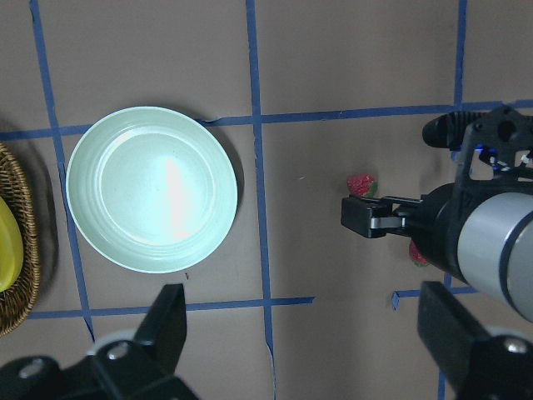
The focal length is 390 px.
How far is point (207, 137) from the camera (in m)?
0.44
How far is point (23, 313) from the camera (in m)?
0.47
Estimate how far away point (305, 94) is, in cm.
45.4
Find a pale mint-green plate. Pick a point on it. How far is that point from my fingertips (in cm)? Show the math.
Where the fingertips would meet: pixel (301, 293), depth ≈ 15.9 cm
Pale mint-green plate: pixel (152, 185), depth ≈ 47.0 cm
Forward = object depth - fingertip depth = 47.0 - 15.9 = 31.1 cm
Right of the fingertips ≈ -15.7 cm
Down from the fingertips ≈ -5.4 cm
Straight-line distance = √(forward² + right² + down²) = √(31.1² + (-15.7)² + (-5.4)²) = 35.3 cm
